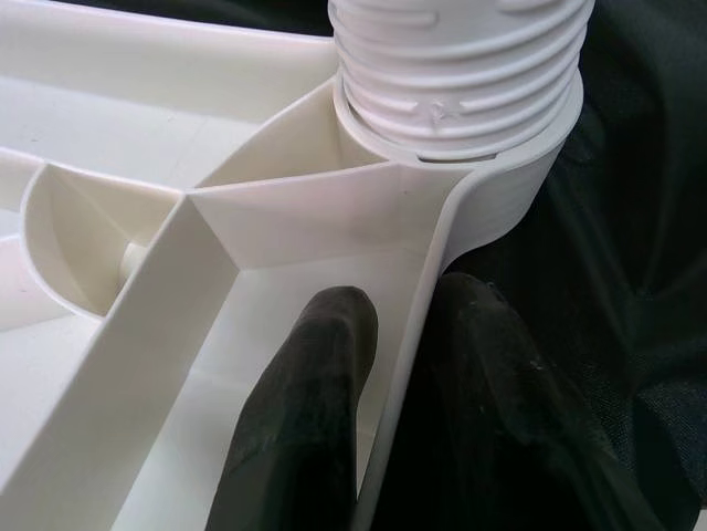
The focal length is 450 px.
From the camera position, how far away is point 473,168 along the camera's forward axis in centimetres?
9.2

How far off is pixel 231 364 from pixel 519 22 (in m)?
0.10

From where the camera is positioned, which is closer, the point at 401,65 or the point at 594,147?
the point at 401,65

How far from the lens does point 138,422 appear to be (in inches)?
4.37

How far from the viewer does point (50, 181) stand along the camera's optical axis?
0.13 m

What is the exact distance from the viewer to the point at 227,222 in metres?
0.12

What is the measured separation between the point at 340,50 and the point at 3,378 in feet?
0.46

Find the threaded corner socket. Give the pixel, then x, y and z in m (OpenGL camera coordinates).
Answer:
(502, 194), at (0.033, 0.016, -0.102)

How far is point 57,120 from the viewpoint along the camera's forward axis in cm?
18.9

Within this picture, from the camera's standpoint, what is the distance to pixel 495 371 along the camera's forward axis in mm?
63

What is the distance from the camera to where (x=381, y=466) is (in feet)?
0.21

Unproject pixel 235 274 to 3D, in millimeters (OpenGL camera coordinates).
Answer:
(-38, -3, -142)

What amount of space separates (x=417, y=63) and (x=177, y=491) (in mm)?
110

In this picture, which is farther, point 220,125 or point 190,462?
point 220,125

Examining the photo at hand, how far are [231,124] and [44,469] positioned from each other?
4.98 inches

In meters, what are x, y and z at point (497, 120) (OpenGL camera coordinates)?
(0.027, 0.027, -0.085)

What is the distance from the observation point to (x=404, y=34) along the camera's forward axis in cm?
7.4

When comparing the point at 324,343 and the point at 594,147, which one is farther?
the point at 594,147
